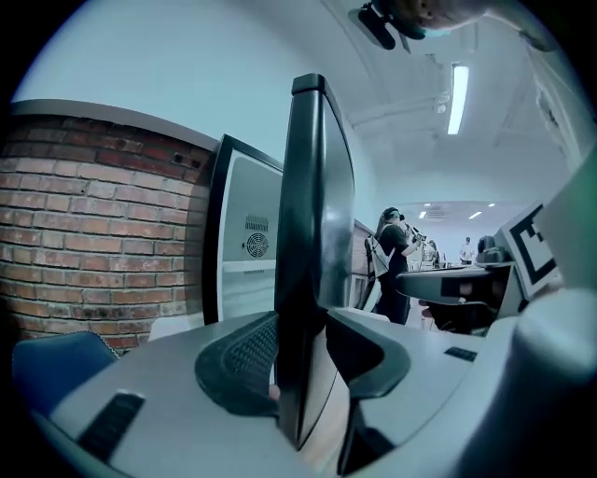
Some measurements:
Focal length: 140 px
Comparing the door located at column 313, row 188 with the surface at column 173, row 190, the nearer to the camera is the door located at column 313, row 188.
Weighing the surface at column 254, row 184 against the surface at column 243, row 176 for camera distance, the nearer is the surface at column 243, row 176.
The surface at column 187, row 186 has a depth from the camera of 46.2 cm.
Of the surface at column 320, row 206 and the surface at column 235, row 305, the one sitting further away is the surface at column 235, row 305.
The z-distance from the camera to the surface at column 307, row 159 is 9.9 cm.
